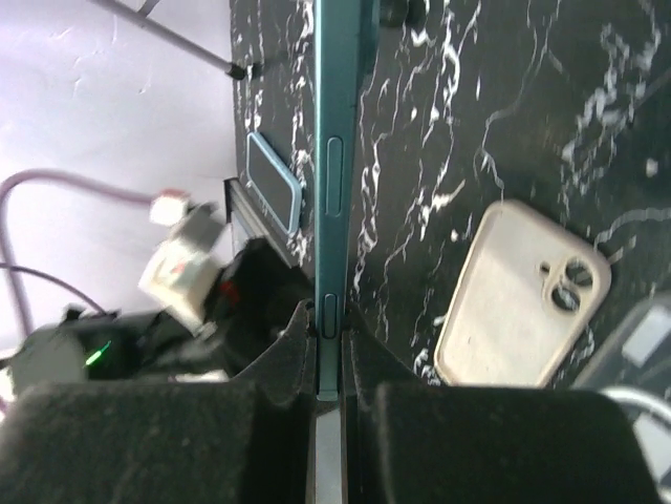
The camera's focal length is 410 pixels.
Looking at this photo, is the spot at pixel column 99, row 259 or the spot at pixel column 501, row 138 farther from where the picture was taken? Answer: The spot at pixel column 99, row 259.
How far is the spot at pixel column 254, row 330 from me, looking through this camera? No need to be exact. Answer: I'd say 308 mm.
closer one? the spot at pixel column 603, row 128 / the spot at pixel column 564, row 289 Answer: The spot at pixel column 603, row 128 is in front.
